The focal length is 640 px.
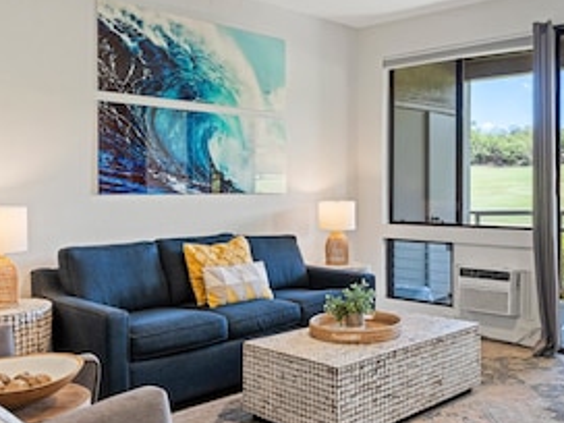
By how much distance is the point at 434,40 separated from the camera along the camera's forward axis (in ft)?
17.6

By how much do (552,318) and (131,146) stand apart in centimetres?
323

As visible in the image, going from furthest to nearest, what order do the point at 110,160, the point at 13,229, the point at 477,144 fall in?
the point at 477,144 > the point at 110,160 > the point at 13,229

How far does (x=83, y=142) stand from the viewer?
4.35 meters

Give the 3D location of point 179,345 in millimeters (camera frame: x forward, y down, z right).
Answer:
(3674, 738, -545)

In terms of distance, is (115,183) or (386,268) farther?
(386,268)

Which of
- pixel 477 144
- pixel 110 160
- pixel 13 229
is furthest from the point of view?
pixel 477 144

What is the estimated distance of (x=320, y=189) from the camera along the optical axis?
18.8ft

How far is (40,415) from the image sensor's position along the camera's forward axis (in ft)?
7.34

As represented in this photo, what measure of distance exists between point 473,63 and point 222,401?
347cm

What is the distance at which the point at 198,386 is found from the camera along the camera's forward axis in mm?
3752

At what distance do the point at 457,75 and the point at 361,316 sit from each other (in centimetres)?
290

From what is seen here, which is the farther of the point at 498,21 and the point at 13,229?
the point at 498,21

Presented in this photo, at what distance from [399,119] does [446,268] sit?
57.6 inches

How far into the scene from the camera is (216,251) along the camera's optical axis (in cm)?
446

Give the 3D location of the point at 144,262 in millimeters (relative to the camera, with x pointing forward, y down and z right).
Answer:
(4276, 323, -855)

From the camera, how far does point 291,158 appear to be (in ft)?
18.0

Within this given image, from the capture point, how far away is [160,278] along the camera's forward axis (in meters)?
4.32

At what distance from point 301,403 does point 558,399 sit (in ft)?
5.14

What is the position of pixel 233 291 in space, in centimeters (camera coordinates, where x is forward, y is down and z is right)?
(426, 52, -29)

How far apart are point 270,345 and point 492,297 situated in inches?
93.8

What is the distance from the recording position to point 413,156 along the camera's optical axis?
581 cm

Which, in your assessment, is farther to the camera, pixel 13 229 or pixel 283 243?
pixel 283 243
